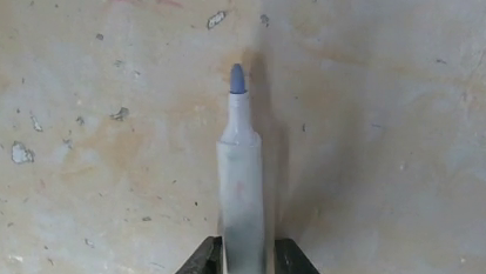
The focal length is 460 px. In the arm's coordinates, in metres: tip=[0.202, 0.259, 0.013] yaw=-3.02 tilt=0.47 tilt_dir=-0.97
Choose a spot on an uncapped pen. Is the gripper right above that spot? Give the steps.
Uncapped pen: pixel (242, 171)
Where the gripper would land: (251, 249)
Gap right in the picture: about -0.001 m
Gap up in the picture: about 0.031 m
Picture right, in the arm's axes = (cos(yaw), sin(yaw)) = (cos(-3.02), sin(-3.02)) = (-0.993, -0.121)
Picture up, in the arm's axes = (-sin(yaw), cos(yaw)) = (0.121, -0.993)
Move = gap right * picture right + gap up * picture up = -0.001 * (-0.993, -0.121) + 0.031 * (0.121, -0.993) = (0.005, -0.031) m
New position = tip + move = (0.202, 0.259) + (0.005, -0.031) = (0.207, 0.228) m
Distance to move = sqrt(0.005^2 + (-0.031)^2) = 0.031 m
Lined up (within 0.02 m)? 0.031 >= 0.02, so no
